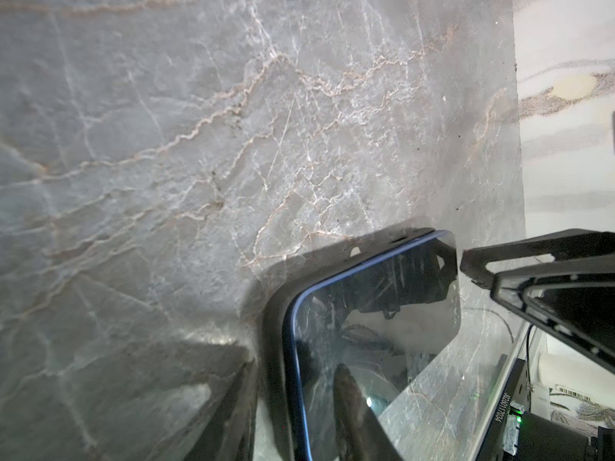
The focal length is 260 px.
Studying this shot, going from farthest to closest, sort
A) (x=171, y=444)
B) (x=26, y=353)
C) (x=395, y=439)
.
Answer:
(x=395, y=439)
(x=171, y=444)
(x=26, y=353)

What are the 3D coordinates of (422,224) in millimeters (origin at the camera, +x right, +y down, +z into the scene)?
(82, -4, 193)

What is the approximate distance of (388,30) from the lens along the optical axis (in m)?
0.162

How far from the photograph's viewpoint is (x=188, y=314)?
0.271 ft

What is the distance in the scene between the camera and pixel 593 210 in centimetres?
44.7

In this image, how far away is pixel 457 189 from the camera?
0.239 meters

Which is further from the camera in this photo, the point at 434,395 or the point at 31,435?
the point at 434,395

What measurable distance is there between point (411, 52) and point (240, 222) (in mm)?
171

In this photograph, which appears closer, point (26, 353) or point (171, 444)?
point (26, 353)

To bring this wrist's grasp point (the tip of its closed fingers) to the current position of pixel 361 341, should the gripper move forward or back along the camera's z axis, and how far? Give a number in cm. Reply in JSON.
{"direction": "forward", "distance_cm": 2.9}

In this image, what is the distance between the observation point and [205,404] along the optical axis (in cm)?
8.7

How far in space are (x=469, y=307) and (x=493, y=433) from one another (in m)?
0.140

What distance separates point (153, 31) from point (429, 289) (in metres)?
0.184

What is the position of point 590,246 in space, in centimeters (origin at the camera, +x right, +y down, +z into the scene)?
(17.9, 1.0, 17.5)

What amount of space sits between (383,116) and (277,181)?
0.298 ft

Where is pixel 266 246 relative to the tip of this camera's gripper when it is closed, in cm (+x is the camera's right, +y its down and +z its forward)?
(-1.0, -4.4, 0.9)

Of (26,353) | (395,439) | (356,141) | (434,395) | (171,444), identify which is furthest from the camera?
(434,395)

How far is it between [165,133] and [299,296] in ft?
0.226

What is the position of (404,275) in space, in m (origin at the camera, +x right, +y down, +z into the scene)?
(0.054, 0.024, 0.150)

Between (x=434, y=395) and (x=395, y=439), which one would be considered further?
(x=434, y=395)

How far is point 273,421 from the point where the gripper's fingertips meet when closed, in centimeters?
2.7

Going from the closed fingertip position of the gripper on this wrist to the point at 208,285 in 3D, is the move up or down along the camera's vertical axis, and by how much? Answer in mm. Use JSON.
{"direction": "up", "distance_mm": 32}

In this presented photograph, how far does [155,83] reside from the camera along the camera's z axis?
75 millimetres

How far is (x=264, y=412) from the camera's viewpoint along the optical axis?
0.103 m

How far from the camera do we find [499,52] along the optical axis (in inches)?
13.09

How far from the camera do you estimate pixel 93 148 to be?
6.5 cm

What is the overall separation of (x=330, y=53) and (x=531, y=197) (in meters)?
0.539
